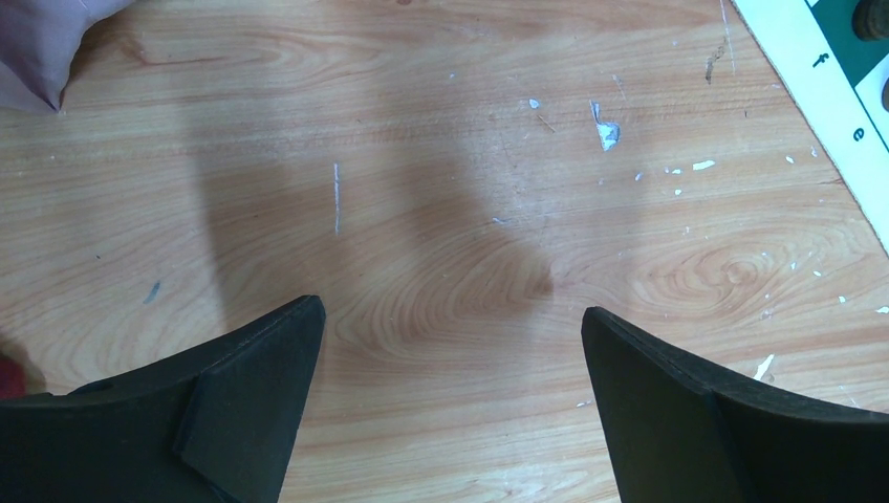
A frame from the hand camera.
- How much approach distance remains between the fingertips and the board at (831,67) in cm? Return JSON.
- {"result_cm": 8.0}
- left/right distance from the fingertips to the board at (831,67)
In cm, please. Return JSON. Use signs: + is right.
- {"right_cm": 14.0}
